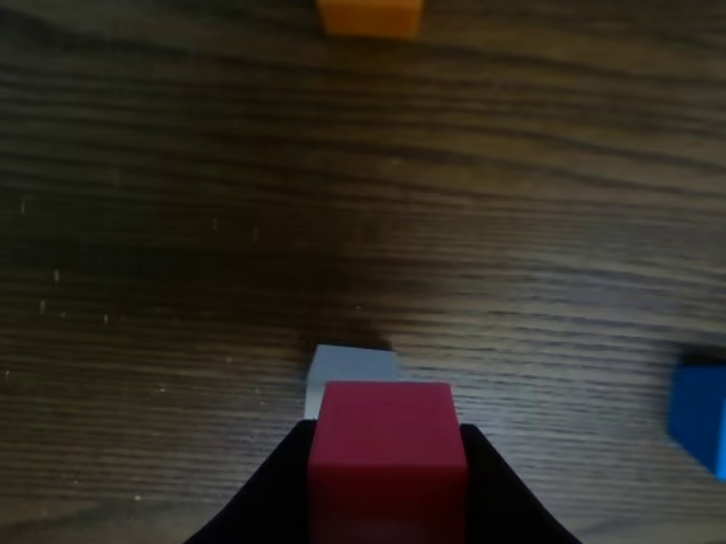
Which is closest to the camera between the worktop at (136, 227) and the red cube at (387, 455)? the red cube
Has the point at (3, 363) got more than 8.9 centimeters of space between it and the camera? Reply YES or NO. YES
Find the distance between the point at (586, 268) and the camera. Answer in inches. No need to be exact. 6 inches
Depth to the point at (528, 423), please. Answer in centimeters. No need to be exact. 17 centimeters
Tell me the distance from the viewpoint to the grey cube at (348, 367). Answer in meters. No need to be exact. 0.15 meters
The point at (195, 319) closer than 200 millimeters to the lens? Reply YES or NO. YES
